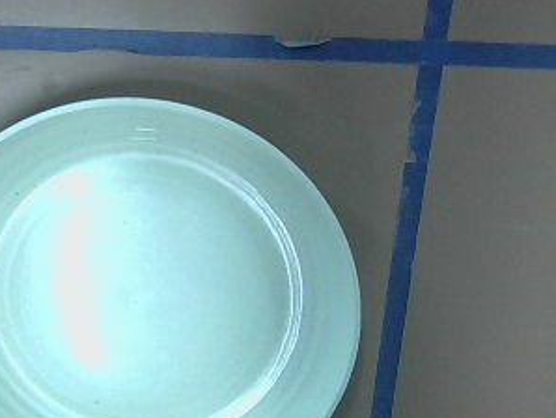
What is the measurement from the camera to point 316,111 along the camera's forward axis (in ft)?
1.220

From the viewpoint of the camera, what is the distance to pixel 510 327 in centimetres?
40.9

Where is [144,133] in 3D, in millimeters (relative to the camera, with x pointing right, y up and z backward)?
(-55, 31, -356)

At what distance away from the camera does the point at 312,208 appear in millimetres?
364

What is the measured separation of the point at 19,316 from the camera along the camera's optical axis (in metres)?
0.386

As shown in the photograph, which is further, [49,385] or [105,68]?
[49,385]

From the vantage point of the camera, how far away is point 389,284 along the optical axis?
1.308ft

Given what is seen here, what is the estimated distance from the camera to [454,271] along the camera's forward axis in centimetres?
39.9

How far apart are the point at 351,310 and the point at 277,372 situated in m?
0.049

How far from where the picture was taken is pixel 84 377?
0.398m

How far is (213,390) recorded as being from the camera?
402 millimetres

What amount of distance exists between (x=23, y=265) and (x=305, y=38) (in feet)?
0.512

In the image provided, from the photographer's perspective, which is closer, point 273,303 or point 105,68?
point 105,68

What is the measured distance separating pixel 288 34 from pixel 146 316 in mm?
138

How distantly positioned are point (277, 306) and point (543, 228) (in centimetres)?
12.0

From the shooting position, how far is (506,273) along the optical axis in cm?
40.0

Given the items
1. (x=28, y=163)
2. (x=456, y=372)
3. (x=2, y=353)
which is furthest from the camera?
(x=456, y=372)

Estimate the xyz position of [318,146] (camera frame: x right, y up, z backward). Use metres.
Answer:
(0.016, 0.026, -0.377)

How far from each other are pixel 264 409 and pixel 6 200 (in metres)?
0.151

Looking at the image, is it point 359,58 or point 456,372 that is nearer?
point 359,58

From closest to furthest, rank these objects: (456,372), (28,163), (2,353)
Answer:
(28,163)
(2,353)
(456,372)

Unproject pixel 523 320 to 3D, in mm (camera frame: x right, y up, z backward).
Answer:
(110, -51, -408)

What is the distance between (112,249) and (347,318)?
0.349ft
